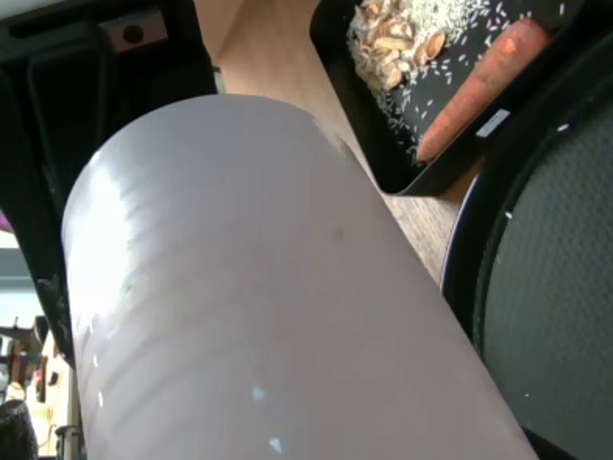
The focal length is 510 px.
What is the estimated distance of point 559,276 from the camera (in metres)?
0.329

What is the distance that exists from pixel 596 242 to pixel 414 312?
0.284m

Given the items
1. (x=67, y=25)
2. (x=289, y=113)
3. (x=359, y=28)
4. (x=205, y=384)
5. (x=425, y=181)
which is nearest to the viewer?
(x=205, y=384)

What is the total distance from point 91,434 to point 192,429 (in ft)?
0.072

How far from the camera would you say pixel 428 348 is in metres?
0.072

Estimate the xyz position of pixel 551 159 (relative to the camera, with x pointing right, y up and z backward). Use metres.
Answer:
(0.156, 0.045, -0.350)

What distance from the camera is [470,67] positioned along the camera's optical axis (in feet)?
1.377

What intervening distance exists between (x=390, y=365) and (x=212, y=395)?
0.076ft

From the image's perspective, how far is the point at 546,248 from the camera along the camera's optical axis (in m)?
0.339

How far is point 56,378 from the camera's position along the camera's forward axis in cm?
158.5

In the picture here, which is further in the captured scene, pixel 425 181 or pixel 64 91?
pixel 425 181

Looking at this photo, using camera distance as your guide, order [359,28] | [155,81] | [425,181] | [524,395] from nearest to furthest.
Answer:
[155,81]
[524,395]
[425,181]
[359,28]

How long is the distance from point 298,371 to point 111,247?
1.60 inches

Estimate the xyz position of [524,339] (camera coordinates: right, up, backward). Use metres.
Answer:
(0.136, -0.069, -0.338)

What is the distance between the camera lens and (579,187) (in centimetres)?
33.2

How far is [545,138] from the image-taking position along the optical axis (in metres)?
0.353

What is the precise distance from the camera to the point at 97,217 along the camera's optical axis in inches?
3.53

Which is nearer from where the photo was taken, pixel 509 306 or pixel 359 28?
pixel 509 306

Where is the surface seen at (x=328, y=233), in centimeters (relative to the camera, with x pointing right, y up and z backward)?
(0.3, -0.1, -8.2)

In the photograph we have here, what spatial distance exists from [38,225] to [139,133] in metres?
0.040

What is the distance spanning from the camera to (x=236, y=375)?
6.3 cm

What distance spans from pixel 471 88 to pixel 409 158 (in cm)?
8.5
